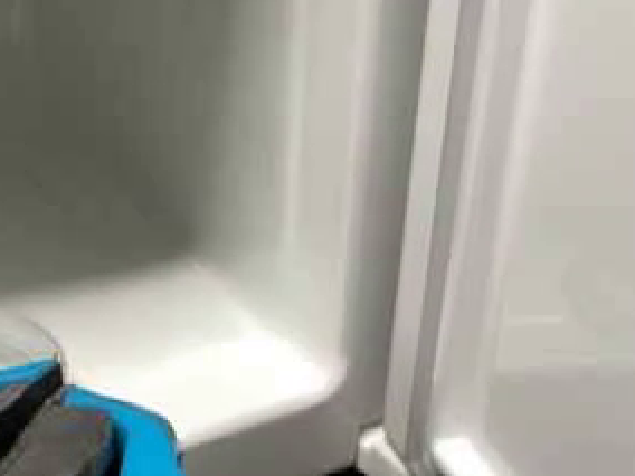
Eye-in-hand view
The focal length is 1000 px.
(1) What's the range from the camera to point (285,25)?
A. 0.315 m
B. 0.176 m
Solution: A.
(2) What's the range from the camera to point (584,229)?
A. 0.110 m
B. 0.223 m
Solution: B.
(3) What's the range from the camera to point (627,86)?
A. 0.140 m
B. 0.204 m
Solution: B.
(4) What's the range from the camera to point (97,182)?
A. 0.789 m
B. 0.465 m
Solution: B.
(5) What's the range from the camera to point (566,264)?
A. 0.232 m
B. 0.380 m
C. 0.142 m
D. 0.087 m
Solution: A.
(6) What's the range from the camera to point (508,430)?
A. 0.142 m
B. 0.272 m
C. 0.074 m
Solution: B.
